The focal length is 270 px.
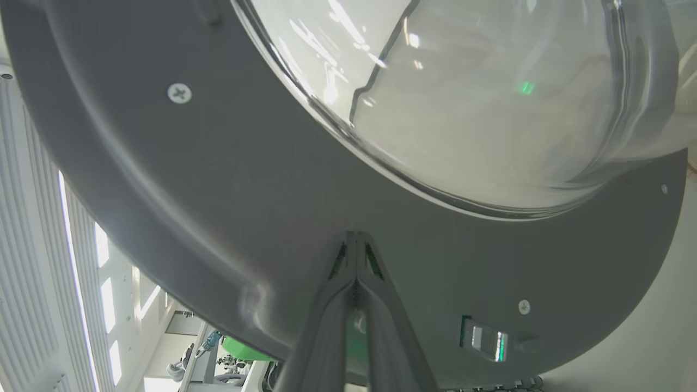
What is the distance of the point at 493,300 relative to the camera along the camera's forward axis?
4.74 inches

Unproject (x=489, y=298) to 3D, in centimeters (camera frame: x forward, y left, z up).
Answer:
(12.0, -6.5, -4.6)

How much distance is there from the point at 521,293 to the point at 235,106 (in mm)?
149

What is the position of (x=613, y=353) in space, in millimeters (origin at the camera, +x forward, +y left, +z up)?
(391, -416, -245)

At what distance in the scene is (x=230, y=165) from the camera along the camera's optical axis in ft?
0.314

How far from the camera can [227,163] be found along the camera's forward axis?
0.096m

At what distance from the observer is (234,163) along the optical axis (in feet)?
0.316

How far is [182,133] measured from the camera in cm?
9.3

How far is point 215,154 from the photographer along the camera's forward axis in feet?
0.310

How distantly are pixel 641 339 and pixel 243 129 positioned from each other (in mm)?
586

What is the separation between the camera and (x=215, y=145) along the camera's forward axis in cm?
9.5

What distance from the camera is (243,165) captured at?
9.7cm
